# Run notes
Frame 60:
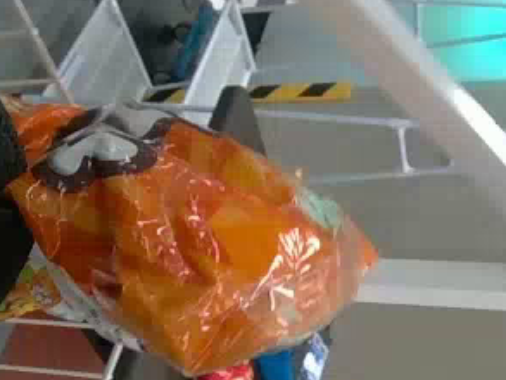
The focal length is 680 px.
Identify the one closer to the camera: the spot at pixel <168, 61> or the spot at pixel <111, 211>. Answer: That would be the spot at pixel <111, 211>.
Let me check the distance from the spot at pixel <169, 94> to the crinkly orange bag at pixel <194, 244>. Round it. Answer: About 2.2 m.
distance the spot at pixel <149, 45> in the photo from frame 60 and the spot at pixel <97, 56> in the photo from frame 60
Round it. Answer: It comes to 0.5 m.
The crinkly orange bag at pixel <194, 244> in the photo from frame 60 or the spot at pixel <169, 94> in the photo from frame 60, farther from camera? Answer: The spot at pixel <169, 94> in the photo from frame 60 is the more distant one.
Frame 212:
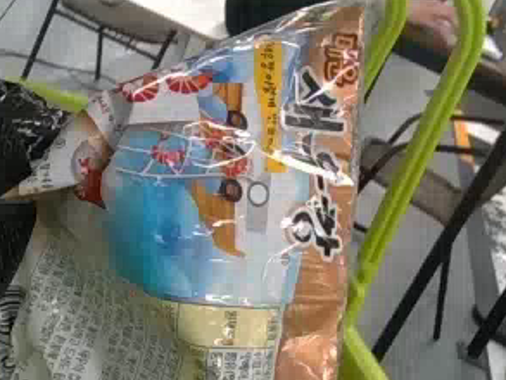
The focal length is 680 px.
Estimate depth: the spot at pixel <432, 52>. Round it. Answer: Somewhere near 1.3 m.
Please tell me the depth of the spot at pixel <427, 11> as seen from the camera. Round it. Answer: Around 1.4 m.
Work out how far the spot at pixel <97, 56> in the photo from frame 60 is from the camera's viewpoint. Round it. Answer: 2.1 m.
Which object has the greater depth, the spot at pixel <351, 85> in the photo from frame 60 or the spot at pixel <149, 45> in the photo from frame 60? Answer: That's the spot at pixel <149, 45> in the photo from frame 60.
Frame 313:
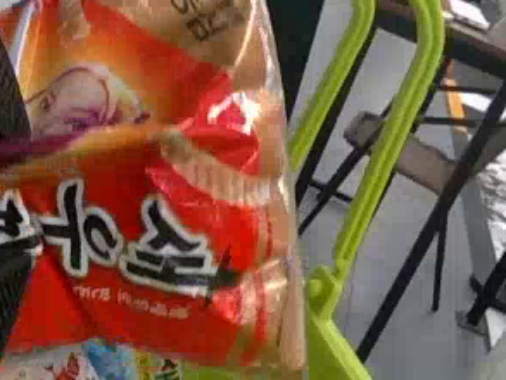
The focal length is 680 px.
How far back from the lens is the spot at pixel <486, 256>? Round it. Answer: 2.8 m, roughly.
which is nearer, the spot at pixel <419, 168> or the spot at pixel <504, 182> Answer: The spot at pixel <419, 168>, it seems.
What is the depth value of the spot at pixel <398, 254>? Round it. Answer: Its depth is about 2.5 m.
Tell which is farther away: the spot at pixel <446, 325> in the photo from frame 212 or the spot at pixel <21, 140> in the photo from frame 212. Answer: That's the spot at pixel <446, 325> in the photo from frame 212.
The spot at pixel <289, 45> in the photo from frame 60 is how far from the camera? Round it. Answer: Depth: 2.4 m.
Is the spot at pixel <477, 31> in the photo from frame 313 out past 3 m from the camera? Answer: No
